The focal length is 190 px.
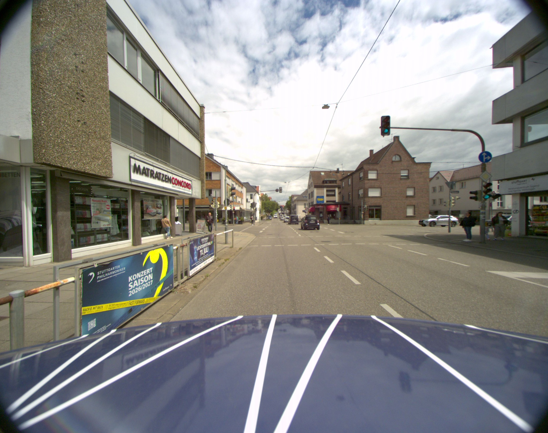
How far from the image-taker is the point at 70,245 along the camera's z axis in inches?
258

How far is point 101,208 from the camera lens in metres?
7.87

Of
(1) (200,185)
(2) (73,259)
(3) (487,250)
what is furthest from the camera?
(1) (200,185)

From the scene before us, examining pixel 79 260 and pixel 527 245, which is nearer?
pixel 79 260

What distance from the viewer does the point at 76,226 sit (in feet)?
24.5

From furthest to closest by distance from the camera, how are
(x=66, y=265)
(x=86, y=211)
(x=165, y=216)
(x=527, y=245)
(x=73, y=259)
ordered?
(x=165, y=216) > (x=527, y=245) > (x=86, y=211) > (x=73, y=259) > (x=66, y=265)

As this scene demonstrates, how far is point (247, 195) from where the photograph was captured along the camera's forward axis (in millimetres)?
61923

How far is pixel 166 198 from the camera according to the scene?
40.7 feet

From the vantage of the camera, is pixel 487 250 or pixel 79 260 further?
pixel 487 250

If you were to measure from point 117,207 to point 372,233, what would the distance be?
61.2 feet

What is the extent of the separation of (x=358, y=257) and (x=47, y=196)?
1059 centimetres

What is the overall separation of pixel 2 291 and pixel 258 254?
691 centimetres

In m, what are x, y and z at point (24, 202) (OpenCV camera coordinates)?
(-7.06, -0.47, 5.42)

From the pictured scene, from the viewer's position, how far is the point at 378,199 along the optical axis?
104 feet

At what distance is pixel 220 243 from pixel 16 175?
7.66 meters

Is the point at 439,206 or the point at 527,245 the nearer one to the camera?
the point at 527,245

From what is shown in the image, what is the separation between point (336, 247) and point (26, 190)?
442 inches

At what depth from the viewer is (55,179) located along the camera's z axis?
5.85 m

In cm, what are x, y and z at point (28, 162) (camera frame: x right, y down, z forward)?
(-653, -149, 509)

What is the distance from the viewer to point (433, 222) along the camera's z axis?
87.3 feet

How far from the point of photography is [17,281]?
187 inches

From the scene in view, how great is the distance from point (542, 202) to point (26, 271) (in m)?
54.8

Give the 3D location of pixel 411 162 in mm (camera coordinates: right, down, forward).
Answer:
(22223, -9178, 31401)
